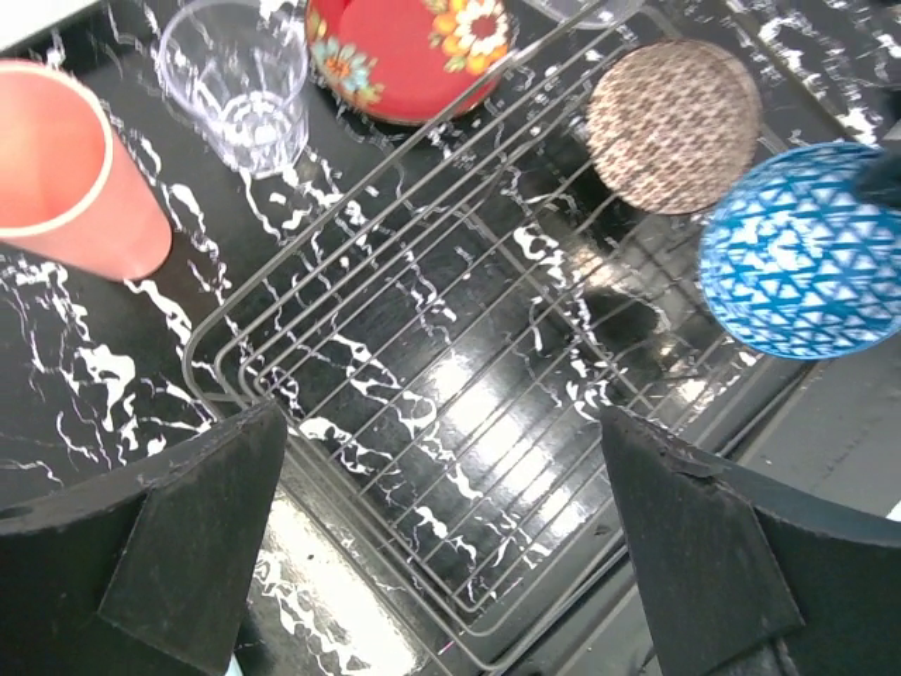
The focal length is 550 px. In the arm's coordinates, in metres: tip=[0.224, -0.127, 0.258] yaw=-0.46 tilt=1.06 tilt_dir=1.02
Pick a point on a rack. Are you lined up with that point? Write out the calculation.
Rack: pixel (442, 338)
Where the gripper would land if it went straight down: (397, 434)
Error right in the image ≈ 0.032 m
Error up in the image ≈ 0.071 m
Image right, in the arm's axes = (cos(yaw), sin(yaw)) = (cos(-0.46), sin(-0.46)) = (0.896, -0.444)
Image up, in the arm's axes = (-sin(yaw), cos(yaw)) = (0.444, 0.896)
Move = error right × image right + error up × image up = 0.032 × (0.896, -0.444) + 0.071 × (0.444, 0.896) = (0.060, 0.049) m
Target = tip + move = (0.224, -0.127) + (0.060, 0.049) = (0.284, -0.078) m
Length of the move = √(0.060² + 0.049²) = 0.077 m
Lined up (within 0.02 m)? 0.077 ≥ 0.02, so no
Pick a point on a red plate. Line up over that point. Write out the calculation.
Red plate: pixel (399, 59)
Where the gripper would land if it went straight down: (397, 434)
Error right in the image ≈ -0.007 m
Error up in the image ≈ 0.288 m
Image right, in the arm's axes = (cos(yaw), sin(yaw)) = (cos(-0.46), sin(-0.46)) = (0.896, -0.444)
Image up, in the arm's axes = (-sin(yaw), cos(yaw)) = (0.444, 0.896)
Move = error right × image right + error up × image up = -0.007 × (0.896, -0.444) + 0.288 × (0.444, 0.896) = (0.122, 0.261) m
Target = tip + move = (0.224, -0.127) + (0.122, 0.261) = (0.346, 0.134) m
Length of the move = √(0.122² + 0.261²) = 0.288 m
Lined up before the move (within 0.02 m)? 0.288 ≥ 0.02, so no
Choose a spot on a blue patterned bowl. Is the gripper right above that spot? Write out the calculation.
Blue patterned bowl: pixel (798, 257)
Where the gripper would land if it went straight down: (397, 434)
Error right in the image ≈ 0.241 m
Error up in the image ≈ 0.108 m
Image right, in the arm's axes = (cos(yaw), sin(yaw)) = (cos(-0.46), sin(-0.46)) = (0.896, -0.444)
Image up, in the arm's axes = (-sin(yaw), cos(yaw)) = (0.444, 0.896)
Move = error right × image right + error up × image up = 0.241 × (0.896, -0.444) + 0.108 × (0.444, 0.896) = (0.264, -0.010) m
Target = tip + move = (0.224, -0.127) + (0.264, -0.010) = (0.488, -0.137) m
Length of the move = √(0.264² + (-0.010)²) = 0.264 m
Lined up (within 0.02 m)? 0.264 ≥ 0.02, so no
